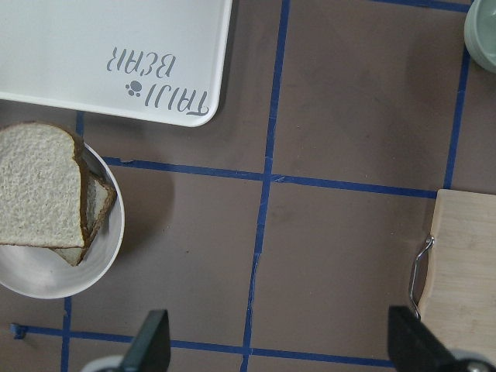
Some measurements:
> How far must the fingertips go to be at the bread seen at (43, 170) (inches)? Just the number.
12.8
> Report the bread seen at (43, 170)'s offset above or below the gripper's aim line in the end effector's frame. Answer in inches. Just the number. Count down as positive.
-2.0
